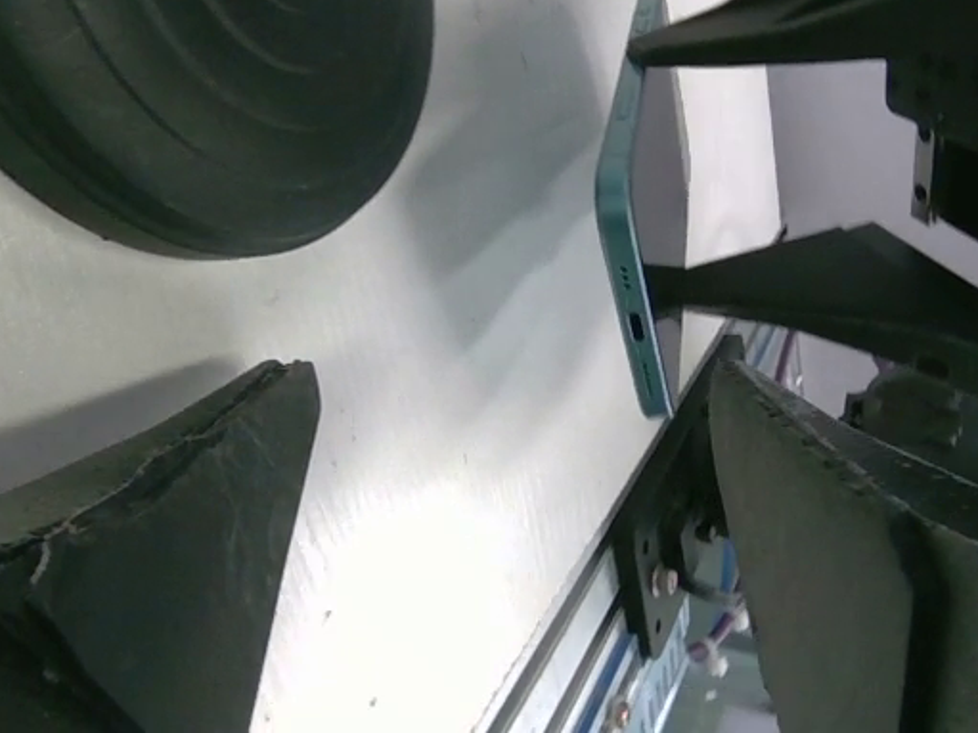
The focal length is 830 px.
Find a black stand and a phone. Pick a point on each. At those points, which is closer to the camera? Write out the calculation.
Black stand: pixel (180, 81), depth ≈ 13.1 cm
Phone: pixel (644, 167), depth ≈ 19.8 cm
Compare the depths: 13.1 < 19.8
Closer: black stand
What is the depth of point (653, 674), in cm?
36.7
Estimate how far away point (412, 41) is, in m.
0.187
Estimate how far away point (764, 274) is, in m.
0.257
